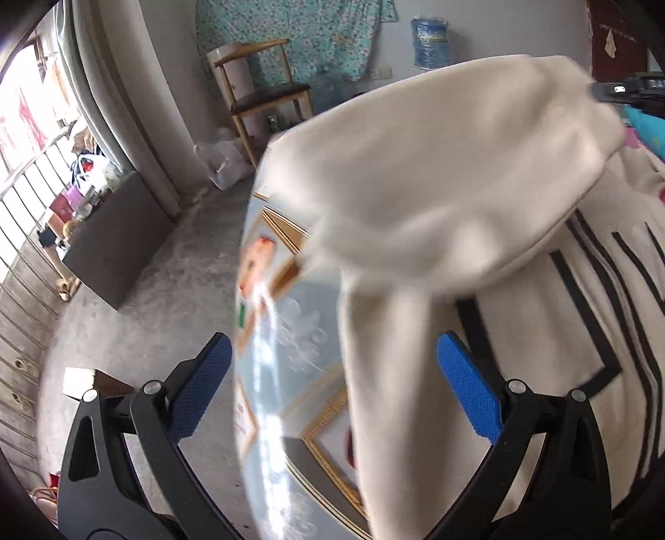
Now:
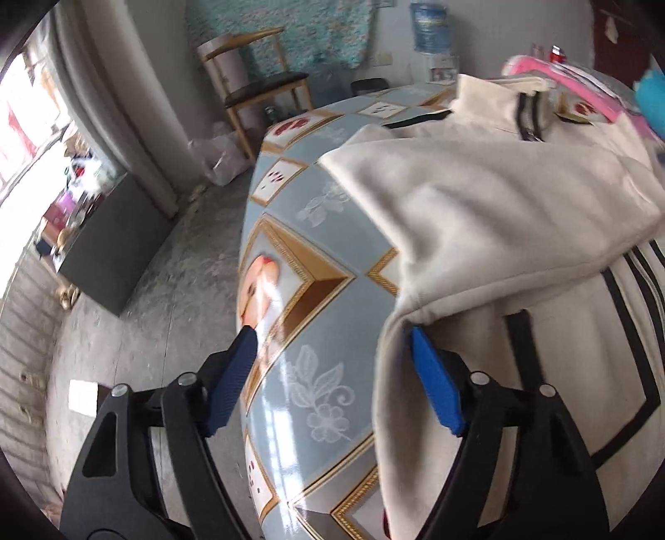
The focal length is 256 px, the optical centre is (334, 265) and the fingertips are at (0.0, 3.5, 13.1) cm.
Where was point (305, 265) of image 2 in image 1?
[295, 243]
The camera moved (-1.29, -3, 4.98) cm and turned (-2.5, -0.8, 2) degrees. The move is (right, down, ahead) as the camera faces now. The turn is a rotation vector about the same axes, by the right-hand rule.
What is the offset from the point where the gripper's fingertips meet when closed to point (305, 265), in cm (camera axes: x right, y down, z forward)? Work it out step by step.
Same point in image 1: (295, 243)
Lens distortion: small
Corrected for the turn = (295, 243) rotated by (2.5, 0.8, -2) degrees = (298, 233)
Shift in y = 233 − 265 = -32 px
Pixels from centre = 233 − 265 = -32 px
Depth = (focal length × move down − pixels from centre × move ahead) ÷ shift = (256 × (-3) − (-32) × 4.98) ÷ (-32) = (-768 − (-159.36)) ÷ (-32) = -608.64 ÷ (-32) = 19.0 cm
Right of the camera = (x − centre x) × depth ÷ focal length = (305 − 334) × 19.0 ÷ 256 = -2.2 cm
Down from the camera = (y − centre y) × depth ÷ focal length = (265 − 265) × 19.0 ÷ 256 = 0.0 cm
Offset = (right, down, depth) − fingertips = (-2.2, 0.0, 19.0) − (0.0, 3.5, 13.1) = (-2.2, -3.5, 5.9) cm
Between the fingers? no
